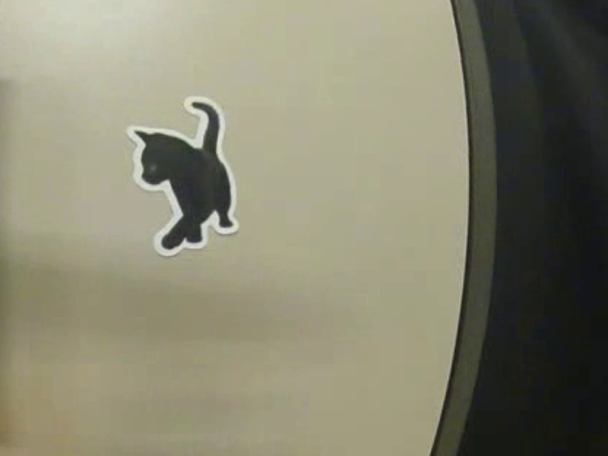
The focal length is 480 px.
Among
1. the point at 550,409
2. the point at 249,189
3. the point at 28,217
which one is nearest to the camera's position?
the point at 28,217

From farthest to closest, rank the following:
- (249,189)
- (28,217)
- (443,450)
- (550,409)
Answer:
(550,409) → (443,450) → (249,189) → (28,217)

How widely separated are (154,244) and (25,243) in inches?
1.79

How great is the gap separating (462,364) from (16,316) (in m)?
0.206

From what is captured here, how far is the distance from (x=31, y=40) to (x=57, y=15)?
15 mm

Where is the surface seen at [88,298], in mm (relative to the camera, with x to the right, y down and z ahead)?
(-74, 27, 147)

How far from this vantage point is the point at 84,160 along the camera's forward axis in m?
0.145

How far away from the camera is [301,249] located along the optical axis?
7.03 inches

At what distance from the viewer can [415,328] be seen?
20.5 centimetres

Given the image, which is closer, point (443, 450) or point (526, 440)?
point (443, 450)

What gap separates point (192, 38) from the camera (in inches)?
6.27

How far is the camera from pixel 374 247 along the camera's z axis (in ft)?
0.633

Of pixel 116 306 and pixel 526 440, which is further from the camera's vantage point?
pixel 526 440

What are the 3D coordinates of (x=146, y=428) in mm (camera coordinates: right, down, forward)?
(-58, 88, 156)

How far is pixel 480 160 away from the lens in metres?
0.221

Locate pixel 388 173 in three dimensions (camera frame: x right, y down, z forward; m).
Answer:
(0.036, -0.026, 0.195)

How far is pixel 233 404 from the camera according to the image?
0.169 metres

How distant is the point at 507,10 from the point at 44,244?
3.428 ft

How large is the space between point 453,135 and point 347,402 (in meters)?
0.146

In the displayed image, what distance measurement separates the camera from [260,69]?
17.1 centimetres

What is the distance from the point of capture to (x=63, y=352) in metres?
0.143
